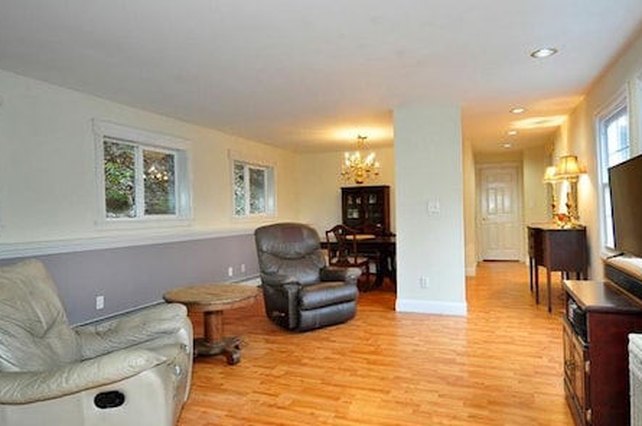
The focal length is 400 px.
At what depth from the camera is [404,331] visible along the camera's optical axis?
388 centimetres

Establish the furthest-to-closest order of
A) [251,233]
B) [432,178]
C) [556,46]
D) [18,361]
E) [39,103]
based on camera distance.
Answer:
1. [251,233]
2. [432,178]
3. [39,103]
4. [556,46]
5. [18,361]

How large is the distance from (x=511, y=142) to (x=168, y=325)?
6.61 m

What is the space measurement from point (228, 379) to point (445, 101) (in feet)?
11.3

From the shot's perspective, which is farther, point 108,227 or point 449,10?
point 108,227

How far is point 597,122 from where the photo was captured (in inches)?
147

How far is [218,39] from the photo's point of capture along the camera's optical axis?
2719 millimetres

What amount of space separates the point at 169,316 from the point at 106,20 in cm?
183

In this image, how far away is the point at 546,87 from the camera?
3.80m

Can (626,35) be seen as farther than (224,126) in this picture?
No

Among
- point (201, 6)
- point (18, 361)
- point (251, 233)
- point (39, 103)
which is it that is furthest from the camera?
point (251, 233)

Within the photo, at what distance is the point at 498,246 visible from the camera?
335 inches

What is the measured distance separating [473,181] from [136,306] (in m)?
6.52

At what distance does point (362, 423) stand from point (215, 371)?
1.32 metres

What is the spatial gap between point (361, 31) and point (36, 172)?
10.0 feet

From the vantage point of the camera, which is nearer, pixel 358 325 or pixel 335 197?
pixel 358 325

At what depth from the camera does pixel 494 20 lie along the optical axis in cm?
244

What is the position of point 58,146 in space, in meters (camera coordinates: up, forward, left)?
(0.62, 3.77, 2.43)

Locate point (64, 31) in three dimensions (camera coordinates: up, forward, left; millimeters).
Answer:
(1164, 2602, 1637)

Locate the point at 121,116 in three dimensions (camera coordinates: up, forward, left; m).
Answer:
(1.06, 4.43, 2.17)

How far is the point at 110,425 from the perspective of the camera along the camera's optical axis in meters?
1.70

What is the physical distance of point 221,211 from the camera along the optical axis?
6045mm

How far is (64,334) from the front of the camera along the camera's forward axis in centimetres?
222
